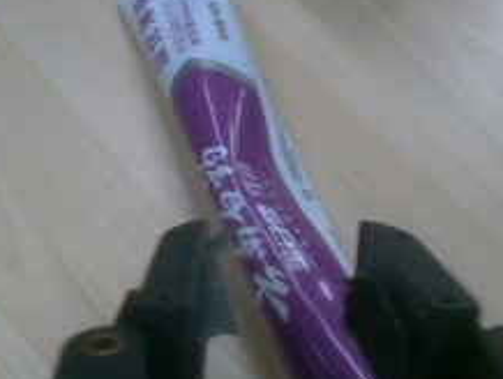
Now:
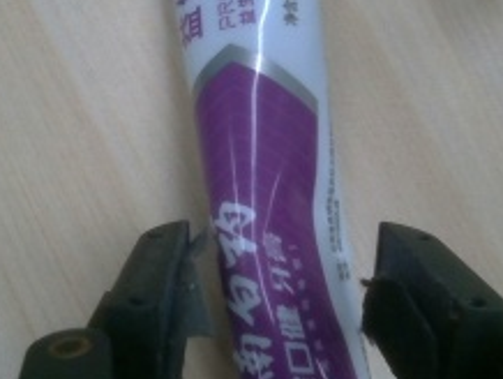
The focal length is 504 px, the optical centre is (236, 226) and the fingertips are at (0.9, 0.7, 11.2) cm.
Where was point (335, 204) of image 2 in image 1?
[289, 153]
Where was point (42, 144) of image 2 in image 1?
[74, 168]
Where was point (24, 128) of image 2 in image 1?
[59, 159]
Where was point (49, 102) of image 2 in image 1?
[74, 140]
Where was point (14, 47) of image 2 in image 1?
[44, 110]
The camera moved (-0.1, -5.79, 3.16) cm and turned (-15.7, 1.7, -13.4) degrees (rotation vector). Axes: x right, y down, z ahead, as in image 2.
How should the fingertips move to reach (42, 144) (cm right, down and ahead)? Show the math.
Match in image 1: (74, 168)
Lens distortion: small
Without the rotation = (74, 168) rotated by (15.7, -1.7, 13.4) degrees = (80, -23)
Parallax in y = -23 - 144 = -167 px
Pixels from centre = -23 - 226 = -249 px
Depth = (focal length * move down - pixels from centre * move ahead) / parallax = (504 * (-5.79) - (-249) * 3.16) / (-167) = (-2918.16 - (-786.84)) / (-167) = -2131.32 / (-167) = 12.8 cm
Right of the camera = (x - centre x) * depth / focal length = (42 - 236) * 12.8 / 504 = -4.9 cm
Down from the camera = (y - centre y) * depth / focal length = (144 - 226) * 12.8 / 504 = -2.1 cm
Offset = (right, down, depth) - fingertips = (-4.9, -2.1, 12.8) - (0.9, 0.7, 11.2) = (-5.8, -2.8, 1.6) cm
Between the fingers? no
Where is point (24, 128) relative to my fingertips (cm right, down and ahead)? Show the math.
Match in image 1: (59, 159)
Lens distortion: small
Without the rotation = (59, 159) rotated by (15.7, -1.7, 13.4) degrees = (65, -38)
Parallax in y = -38 - 128 = -166 px
Pixels from centre = -38 - 226 = -264 px
Depth = (focal length * move down - pixels from centre * move ahead) / parallax = (504 * (-5.79) - (-264) * 3.16) / (-166) = (-2918.16 - (-834.24)) / (-166) = -2083.92 / (-166) = 12.6 cm
Right of the camera = (x - centre x) * depth / focal length = (24 - 236) * 12.6 / 504 = -5.3 cm
Down from the camera = (y - centre y) * depth / focal length = (128 - 226) * 12.6 / 504 = -2.4 cm
Offset = (right, down, depth) - fingertips = (-5.3, -2.4, 12.6) - (0.9, 0.7, 11.2) = (-6.2, -3.1, 1.4) cm
Between the fingers? no
